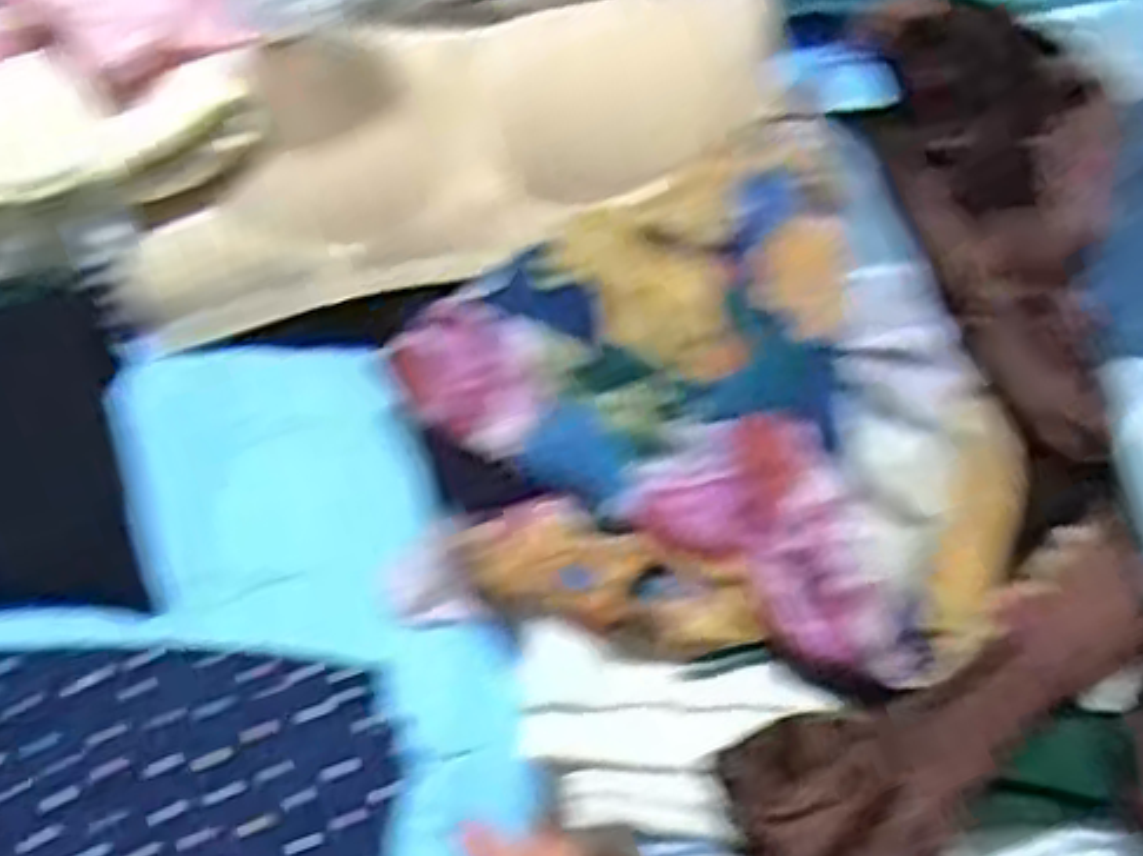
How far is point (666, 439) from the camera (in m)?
0.512
